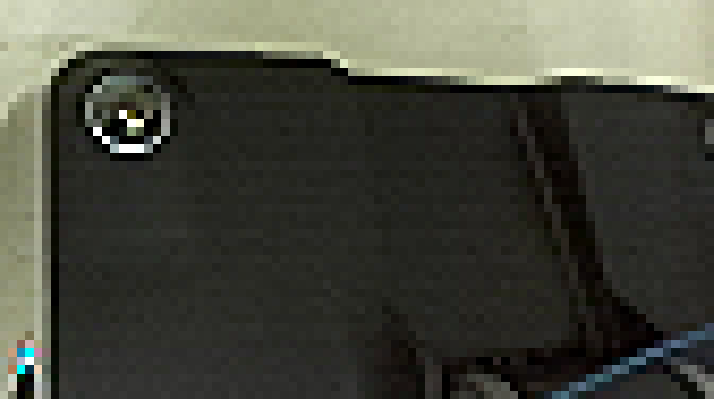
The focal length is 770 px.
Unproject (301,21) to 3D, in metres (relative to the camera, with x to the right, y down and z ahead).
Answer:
(-0.065, -0.208, 0.893)

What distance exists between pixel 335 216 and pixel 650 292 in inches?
10.76

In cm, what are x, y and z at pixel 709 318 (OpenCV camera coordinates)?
(28.6, 9.7, 64.2)

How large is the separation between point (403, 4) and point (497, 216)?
42.2 cm

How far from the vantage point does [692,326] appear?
63.1 centimetres

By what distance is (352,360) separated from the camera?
1.616 feet

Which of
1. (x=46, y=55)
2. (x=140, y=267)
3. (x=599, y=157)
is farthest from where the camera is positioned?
(x=46, y=55)

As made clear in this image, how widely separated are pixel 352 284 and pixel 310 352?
0.179ft

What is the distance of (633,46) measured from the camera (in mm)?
1111

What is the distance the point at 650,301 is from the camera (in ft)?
2.040

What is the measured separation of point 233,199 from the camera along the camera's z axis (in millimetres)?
505

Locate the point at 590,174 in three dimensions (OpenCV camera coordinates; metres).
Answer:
(0.190, -0.021, 0.639)

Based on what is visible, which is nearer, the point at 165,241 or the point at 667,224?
the point at 165,241

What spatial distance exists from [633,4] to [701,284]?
1.974 feet

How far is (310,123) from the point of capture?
1.780ft

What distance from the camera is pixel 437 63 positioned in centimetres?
96.4

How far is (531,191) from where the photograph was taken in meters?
0.656

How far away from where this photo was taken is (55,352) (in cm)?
43.9

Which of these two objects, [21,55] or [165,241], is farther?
[21,55]

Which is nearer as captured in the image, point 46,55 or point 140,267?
point 140,267

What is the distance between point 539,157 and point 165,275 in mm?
345

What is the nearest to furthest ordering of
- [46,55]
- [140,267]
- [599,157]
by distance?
1. [140,267]
2. [599,157]
3. [46,55]

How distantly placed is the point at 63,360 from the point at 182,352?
6.8 centimetres
